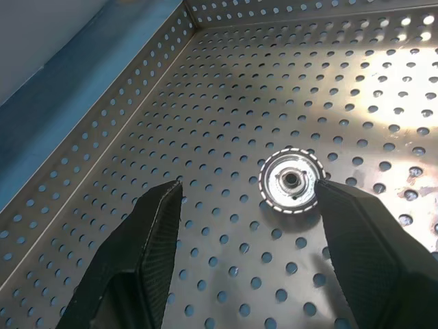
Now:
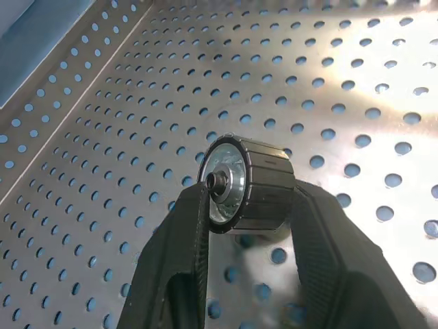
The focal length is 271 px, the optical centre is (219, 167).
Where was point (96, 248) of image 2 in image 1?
hidden
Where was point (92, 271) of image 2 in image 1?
hidden
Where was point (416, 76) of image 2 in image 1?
[403, 87]
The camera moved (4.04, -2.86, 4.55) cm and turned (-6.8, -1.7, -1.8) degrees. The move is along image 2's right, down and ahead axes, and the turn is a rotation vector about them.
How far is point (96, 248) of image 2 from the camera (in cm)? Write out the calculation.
Same point in image 1: hidden, so can't triangulate
Depth by eye ≈ 15.4 cm
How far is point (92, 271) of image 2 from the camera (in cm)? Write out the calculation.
Same point in image 1: hidden, so can't triangulate
Depth by eye ≈ 14.7 cm
